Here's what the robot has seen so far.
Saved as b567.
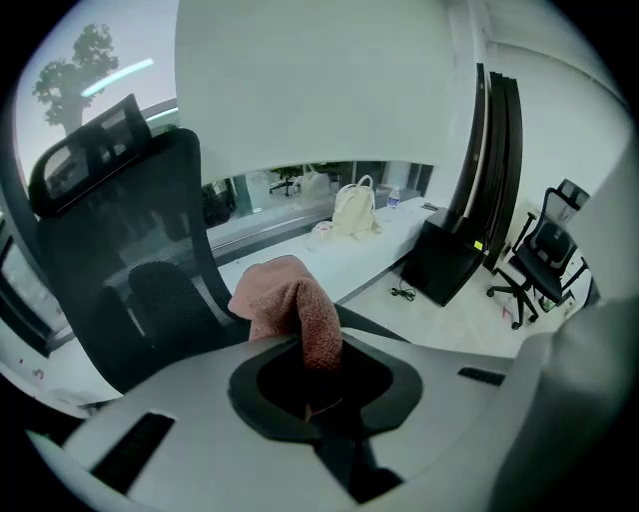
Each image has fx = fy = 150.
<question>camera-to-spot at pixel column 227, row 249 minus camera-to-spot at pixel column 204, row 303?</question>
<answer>35.7 cm</answer>
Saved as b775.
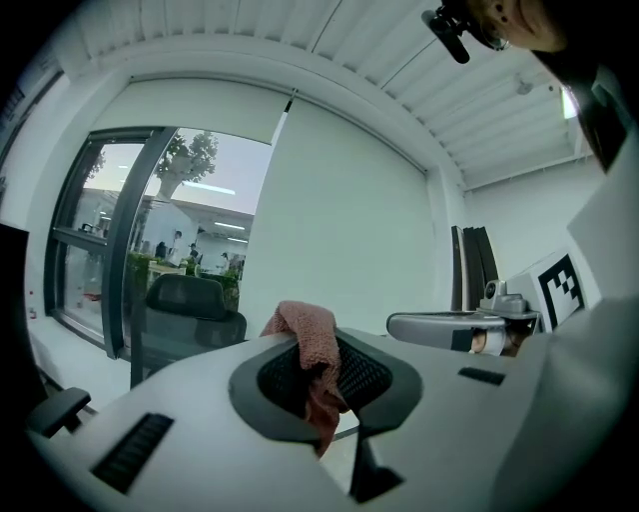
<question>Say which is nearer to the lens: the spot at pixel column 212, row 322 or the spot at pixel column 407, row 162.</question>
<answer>the spot at pixel column 212, row 322</answer>
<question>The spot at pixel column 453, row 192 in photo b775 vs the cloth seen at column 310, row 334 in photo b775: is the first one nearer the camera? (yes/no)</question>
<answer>no</answer>
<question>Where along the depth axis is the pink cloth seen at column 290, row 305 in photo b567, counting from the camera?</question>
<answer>10.3 cm</answer>
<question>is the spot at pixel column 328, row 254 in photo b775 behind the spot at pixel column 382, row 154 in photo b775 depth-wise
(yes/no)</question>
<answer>no</answer>
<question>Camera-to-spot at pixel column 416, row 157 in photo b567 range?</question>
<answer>77.2 cm</answer>
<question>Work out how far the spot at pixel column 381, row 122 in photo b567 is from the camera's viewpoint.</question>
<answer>52.2 cm</answer>
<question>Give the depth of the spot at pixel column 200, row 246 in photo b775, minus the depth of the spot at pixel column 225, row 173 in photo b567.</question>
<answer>37.6 cm</answer>
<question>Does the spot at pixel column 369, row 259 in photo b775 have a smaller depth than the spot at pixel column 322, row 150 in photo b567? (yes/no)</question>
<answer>no</answer>
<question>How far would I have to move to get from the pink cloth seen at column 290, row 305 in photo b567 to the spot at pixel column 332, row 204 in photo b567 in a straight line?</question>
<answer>94.2 cm</answer>
